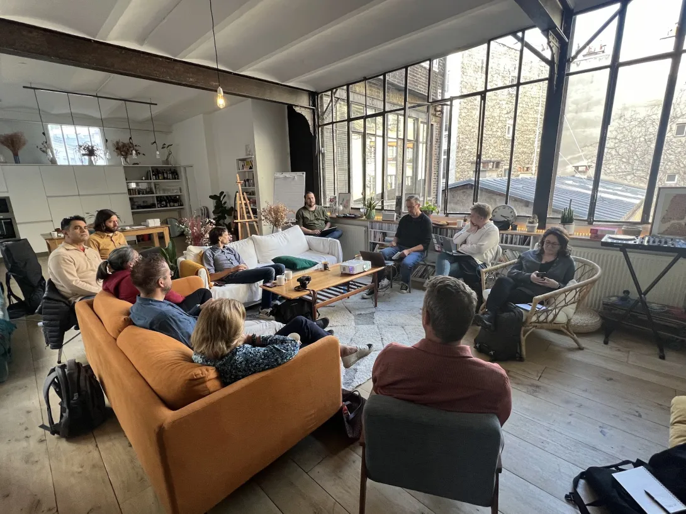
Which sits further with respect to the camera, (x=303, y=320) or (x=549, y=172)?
(x=549, y=172)

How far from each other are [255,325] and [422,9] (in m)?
3.45

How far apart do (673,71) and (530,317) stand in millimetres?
2722

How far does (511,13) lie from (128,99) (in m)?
6.73

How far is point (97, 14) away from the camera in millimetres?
3059

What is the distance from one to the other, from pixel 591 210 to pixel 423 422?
3.73m

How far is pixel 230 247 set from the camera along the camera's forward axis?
3820 mm

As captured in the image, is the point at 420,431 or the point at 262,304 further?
the point at 262,304

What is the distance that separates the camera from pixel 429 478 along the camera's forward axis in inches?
43.3

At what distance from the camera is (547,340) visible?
2.83 metres

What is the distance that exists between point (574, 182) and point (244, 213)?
4.79m

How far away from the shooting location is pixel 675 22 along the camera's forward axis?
9.34 ft

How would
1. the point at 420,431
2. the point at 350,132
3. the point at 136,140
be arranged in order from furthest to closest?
the point at 136,140 → the point at 350,132 → the point at 420,431

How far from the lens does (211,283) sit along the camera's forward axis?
11.0 feet

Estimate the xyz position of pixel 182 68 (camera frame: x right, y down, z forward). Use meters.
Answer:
(-2.13, -2.51, 4.16)

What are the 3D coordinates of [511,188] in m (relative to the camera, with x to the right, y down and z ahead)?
(2.18, -0.88, 4.04)

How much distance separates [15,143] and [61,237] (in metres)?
3.58

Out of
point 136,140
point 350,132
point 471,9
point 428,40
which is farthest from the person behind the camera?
point 136,140

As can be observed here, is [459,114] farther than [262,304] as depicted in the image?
Yes

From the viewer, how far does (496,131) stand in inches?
160

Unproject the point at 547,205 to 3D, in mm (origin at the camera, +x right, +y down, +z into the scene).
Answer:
(2429, -610, 3719)

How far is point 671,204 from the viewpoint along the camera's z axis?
283 centimetres

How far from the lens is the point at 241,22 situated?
338cm
